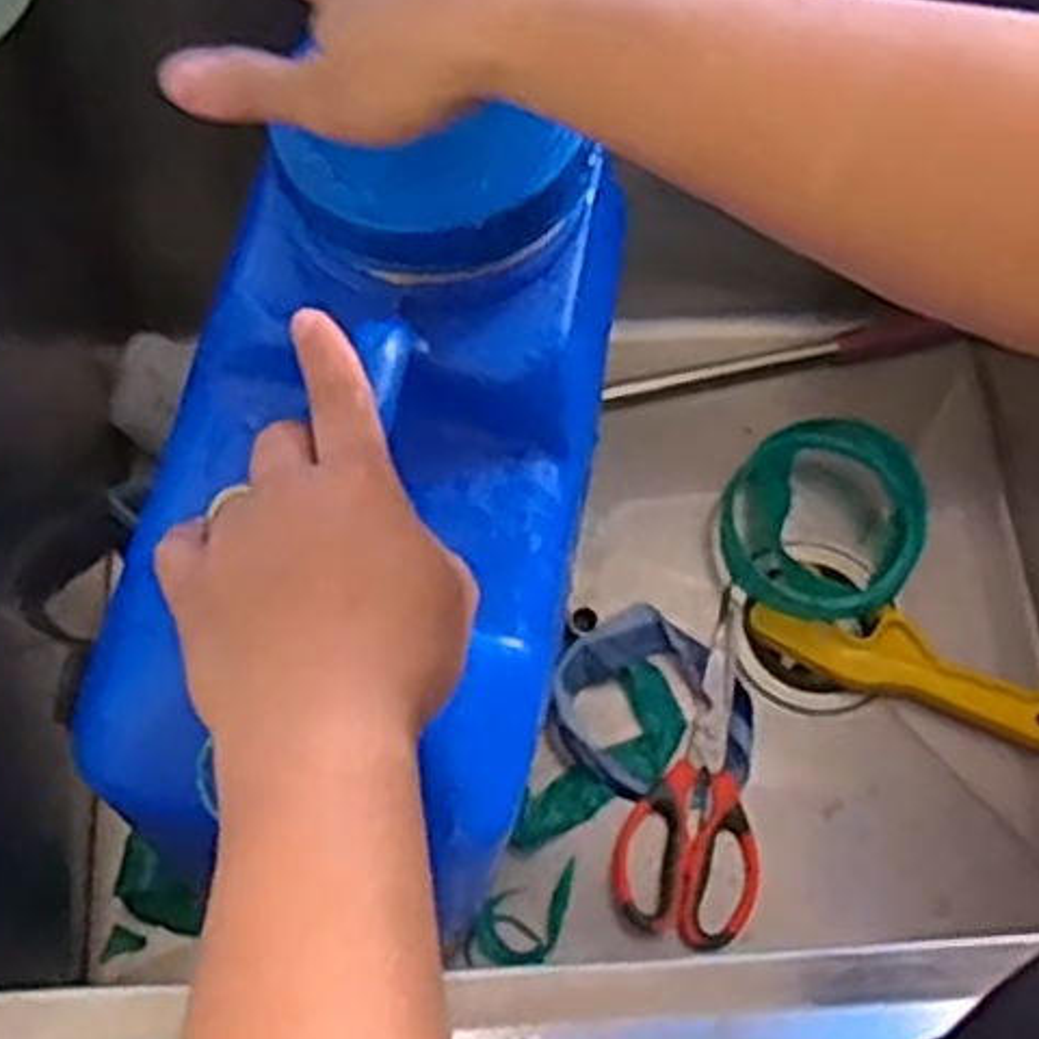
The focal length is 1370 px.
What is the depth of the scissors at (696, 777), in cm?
83.8
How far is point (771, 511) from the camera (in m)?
0.893
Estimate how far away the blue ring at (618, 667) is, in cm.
84.6
